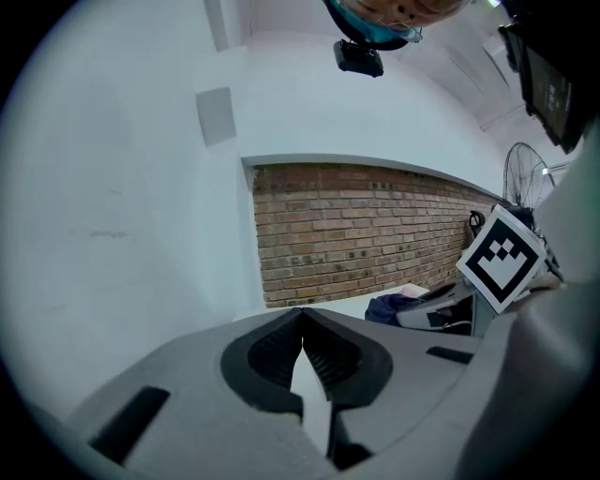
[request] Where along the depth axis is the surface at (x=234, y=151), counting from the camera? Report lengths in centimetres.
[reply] About 51.2 cm.
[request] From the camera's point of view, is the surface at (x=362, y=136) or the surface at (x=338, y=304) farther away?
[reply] The surface at (x=362, y=136) sits farther back.
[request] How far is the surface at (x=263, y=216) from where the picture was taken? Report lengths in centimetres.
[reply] Maybe 71.7 cm.
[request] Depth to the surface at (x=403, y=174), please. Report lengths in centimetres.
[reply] I'd estimate 83.0 cm.
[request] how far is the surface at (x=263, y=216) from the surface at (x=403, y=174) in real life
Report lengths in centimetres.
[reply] They're about 99.1 cm apart.
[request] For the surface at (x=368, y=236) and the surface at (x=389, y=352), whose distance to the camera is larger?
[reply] the surface at (x=368, y=236)
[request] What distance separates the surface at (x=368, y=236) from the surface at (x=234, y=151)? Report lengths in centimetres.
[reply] Roughly 81.5 cm in a straight line.
